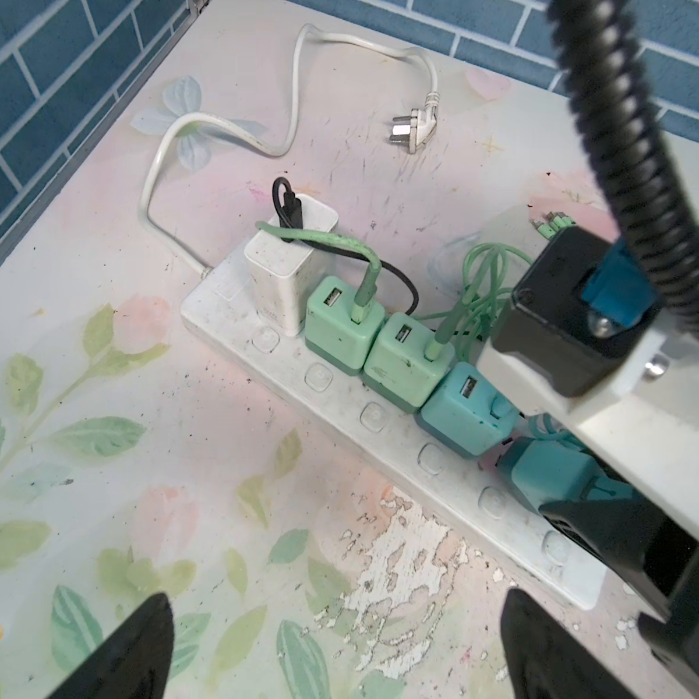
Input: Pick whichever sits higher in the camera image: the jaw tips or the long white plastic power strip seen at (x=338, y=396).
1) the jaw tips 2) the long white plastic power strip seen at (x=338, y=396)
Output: 2
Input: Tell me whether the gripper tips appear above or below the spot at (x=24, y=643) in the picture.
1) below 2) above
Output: 2
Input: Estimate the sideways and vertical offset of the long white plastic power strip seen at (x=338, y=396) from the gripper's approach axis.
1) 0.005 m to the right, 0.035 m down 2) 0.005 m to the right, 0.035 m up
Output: 1
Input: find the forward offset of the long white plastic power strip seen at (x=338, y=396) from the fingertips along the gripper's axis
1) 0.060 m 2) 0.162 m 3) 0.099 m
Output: 2
